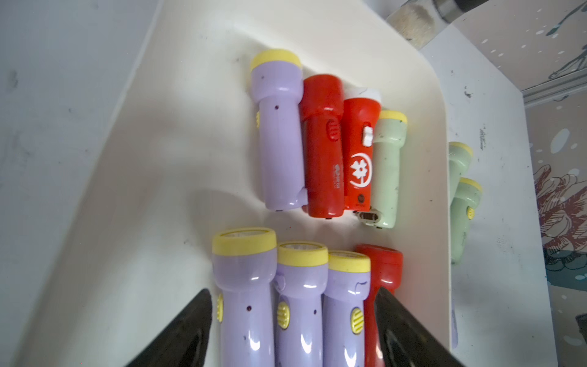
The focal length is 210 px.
**Question:** Along the gripper's pointing direction, would the lilac flashlight seen at (302, 257) lie beyond a 8 centimeters advance?
**Answer:** Nope.

**Question:** Which way should you move, and how far in each direction, so you point directly at the plain red flashlight seen at (321, 105)?
**Answer:** Right: 2.6 centimeters; up: 6.1 centimeters.

**Question:** How far do the fingertips need to slide left or right to match up with the lilac flashlight seen at (302, 257)?
**Answer:** Right: 0.8 centimeters.

**Question:** The plain red flashlight seen at (321, 105) — how far ahead of the fingertips along the approach axis?
**Answer:** ~12.9 centimeters.

**Question:** how far sideways is the lilac-bodied flashlight seen at (276, 66) from the tool tip
**Answer:** Left: 1.3 centimeters.

